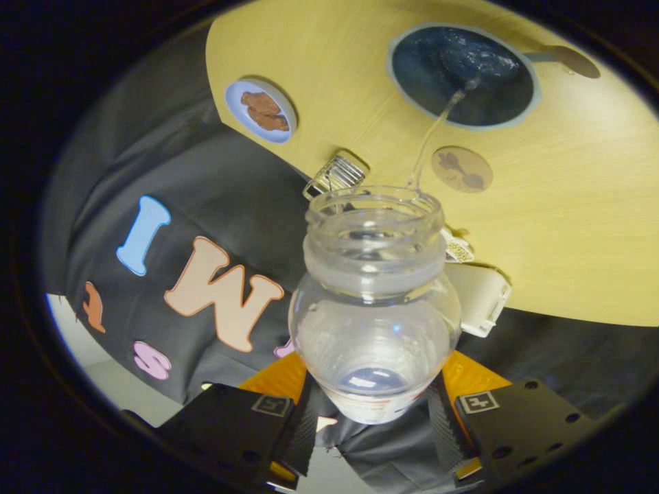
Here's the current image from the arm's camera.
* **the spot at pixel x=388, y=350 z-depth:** 7.0 cm
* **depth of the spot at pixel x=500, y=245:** 33.9 cm
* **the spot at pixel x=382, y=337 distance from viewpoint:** 7.1 cm
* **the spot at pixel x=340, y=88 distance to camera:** 23.5 cm
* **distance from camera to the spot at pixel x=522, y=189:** 19.2 cm
